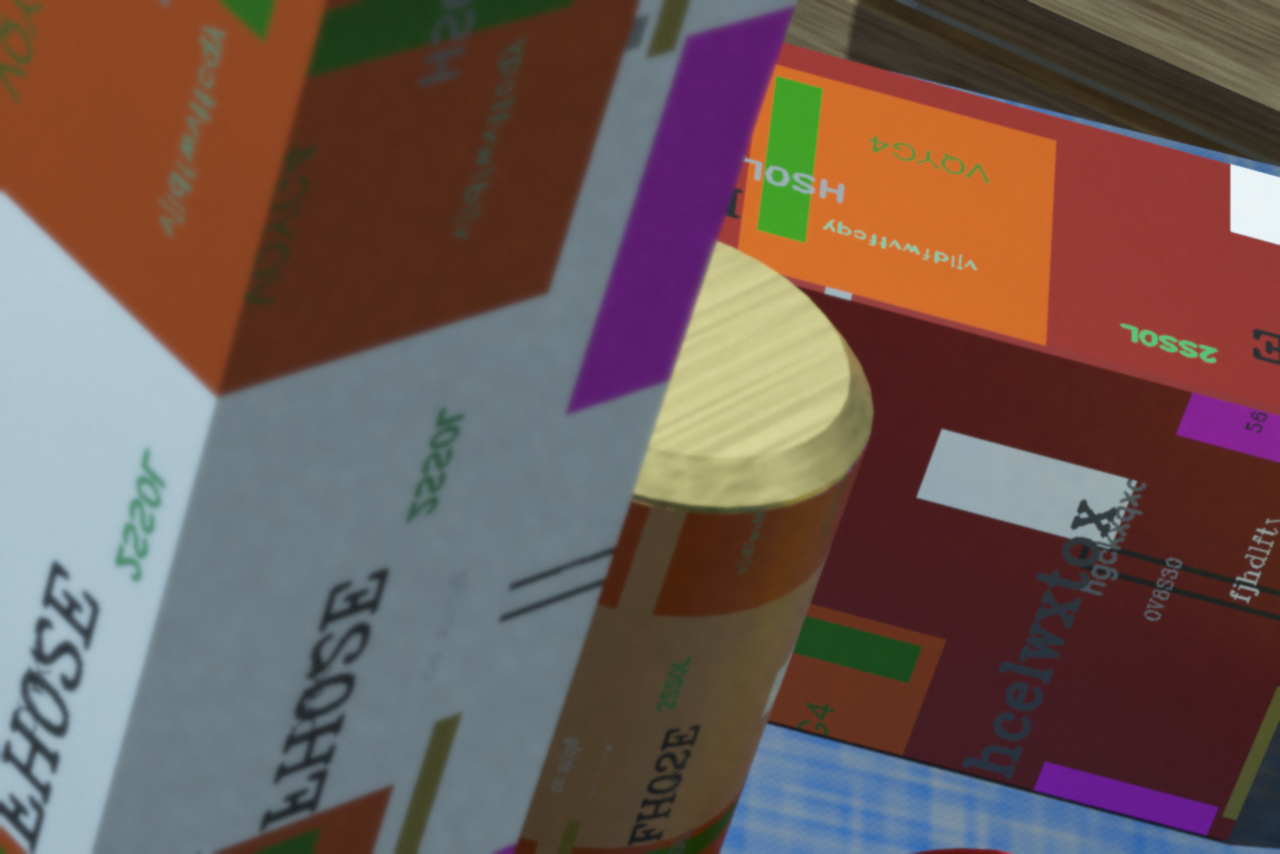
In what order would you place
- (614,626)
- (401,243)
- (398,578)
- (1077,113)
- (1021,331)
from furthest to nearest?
(1077,113) → (1021,331) → (614,626) → (398,578) → (401,243)

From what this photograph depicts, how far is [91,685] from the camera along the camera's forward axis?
0.49 meters

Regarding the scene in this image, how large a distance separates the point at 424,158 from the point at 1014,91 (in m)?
1.41

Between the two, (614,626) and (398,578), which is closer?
(398,578)

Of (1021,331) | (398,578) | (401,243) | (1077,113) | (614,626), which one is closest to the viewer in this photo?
(401,243)

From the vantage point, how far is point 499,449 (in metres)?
0.50

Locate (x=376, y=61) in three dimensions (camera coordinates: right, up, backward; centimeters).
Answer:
(-2.1, 2.8, -45.6)

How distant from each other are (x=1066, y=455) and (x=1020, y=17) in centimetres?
104.4

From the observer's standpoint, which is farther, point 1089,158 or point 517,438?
point 1089,158

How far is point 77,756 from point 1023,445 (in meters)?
0.34

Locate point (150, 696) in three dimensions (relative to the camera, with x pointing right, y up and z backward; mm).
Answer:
(-41, -23, -489)

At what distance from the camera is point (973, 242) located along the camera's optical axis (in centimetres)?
82.4

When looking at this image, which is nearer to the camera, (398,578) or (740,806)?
(398,578)

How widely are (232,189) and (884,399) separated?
361 mm

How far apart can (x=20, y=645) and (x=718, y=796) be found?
218 millimetres

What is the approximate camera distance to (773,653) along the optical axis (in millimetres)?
694

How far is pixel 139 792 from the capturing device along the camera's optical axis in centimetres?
49.7

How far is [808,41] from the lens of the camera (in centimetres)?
188.5

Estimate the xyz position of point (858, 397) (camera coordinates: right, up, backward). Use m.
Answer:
(0.026, 0.003, -0.688)

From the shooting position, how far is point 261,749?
1.661 ft

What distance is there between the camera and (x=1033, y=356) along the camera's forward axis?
31.84 inches

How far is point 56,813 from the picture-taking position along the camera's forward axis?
0.50 m

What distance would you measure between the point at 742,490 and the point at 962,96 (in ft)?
0.64
